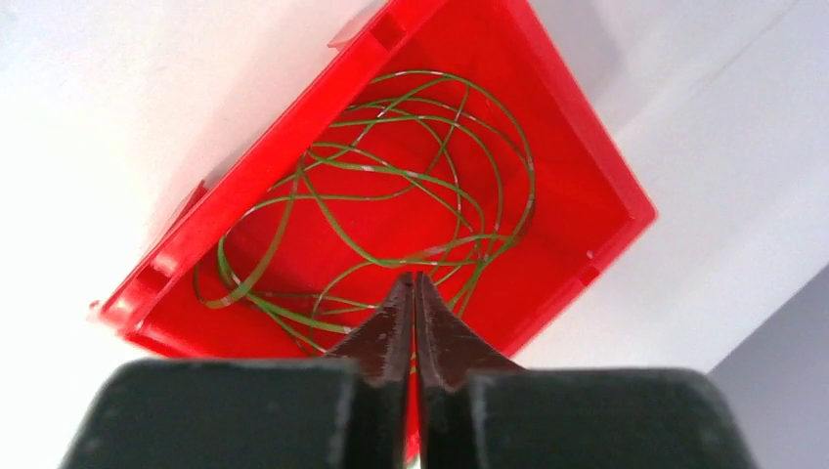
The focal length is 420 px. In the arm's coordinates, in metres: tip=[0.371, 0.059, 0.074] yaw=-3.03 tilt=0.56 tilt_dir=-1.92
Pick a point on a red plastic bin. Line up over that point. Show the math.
Red plastic bin: at (578, 171)
Where the gripper would land: (380, 223)
Offset right in the image ≈ 0.065 m
Offset up in the image ≈ 0.035 m
Image right, in the arm's axes = (cos(yaw), sin(yaw)) = (cos(-3.03), sin(-3.03)) = (-0.994, -0.111)
Image up, in the arm's axes = (-sin(yaw), cos(yaw)) = (0.111, -0.994)
Move = offset right * image right + offset up * image up = 0.065 * (-0.994, -0.111) + 0.035 * (0.111, -0.994) = (-0.061, -0.042) m
Goal = tip + move = (0.371, 0.059) + (-0.061, -0.042) = (0.310, 0.017) m
Length of the move = sqrt((-0.061)^2 + (-0.042)^2) = 0.074 m
Lined up already (within 0.02 m)? 0.074 >= 0.02, so no
